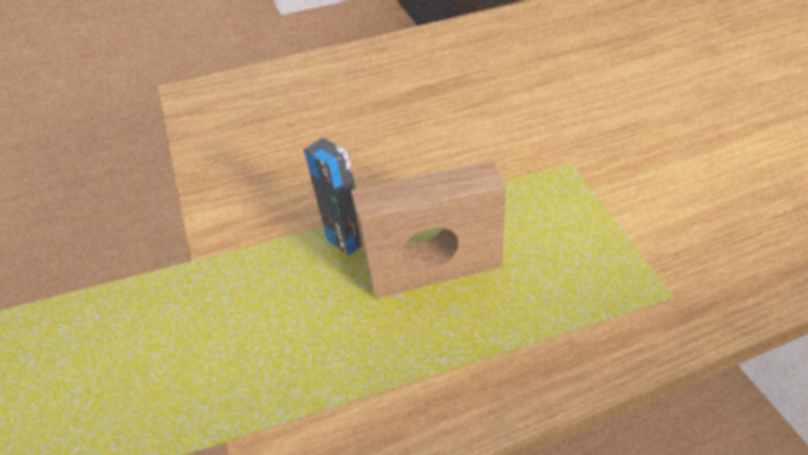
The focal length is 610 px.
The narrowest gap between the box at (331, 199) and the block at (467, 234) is 2.7 centimetres.
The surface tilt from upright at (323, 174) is 0°.
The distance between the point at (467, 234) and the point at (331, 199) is 12.4 centimetres.
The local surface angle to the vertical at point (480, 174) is 90°.
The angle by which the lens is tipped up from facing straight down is 45°.
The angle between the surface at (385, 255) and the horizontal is 90°.
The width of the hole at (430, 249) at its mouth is 5.1 centimetres.
